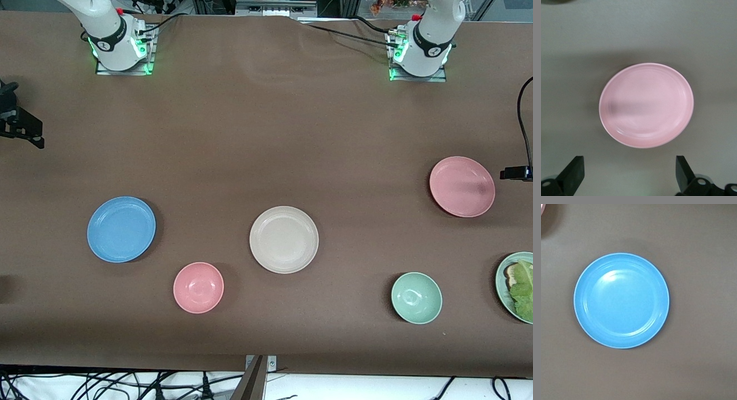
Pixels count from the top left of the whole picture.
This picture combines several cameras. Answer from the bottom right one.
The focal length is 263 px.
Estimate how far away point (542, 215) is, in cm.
54.8
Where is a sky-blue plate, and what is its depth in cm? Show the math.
Pixel: (622, 300)
Opposite edges: (573, 300), (669, 300)
Size in the image = 669 - 573 = 96 px
Actual size ~ 20.0 cm
Depth = focal length * actual size / size in the image = 263 * 20.0 / 96 = 54.8 cm
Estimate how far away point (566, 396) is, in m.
0.598
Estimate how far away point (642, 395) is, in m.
0.595
